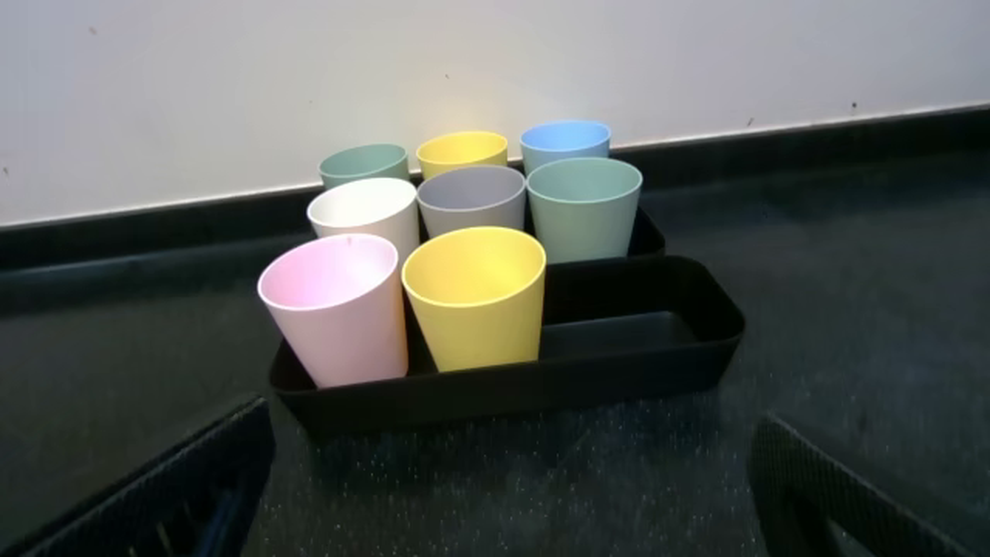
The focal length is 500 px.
Suppose the right side of the image were blacked out. Would the pink cup at (328, 285) be hidden? No
Sliding the pale green cup at (582, 187) straight sideways in the image until it meets the pink cup at (328, 285), which direction would it travel: left or right? Left
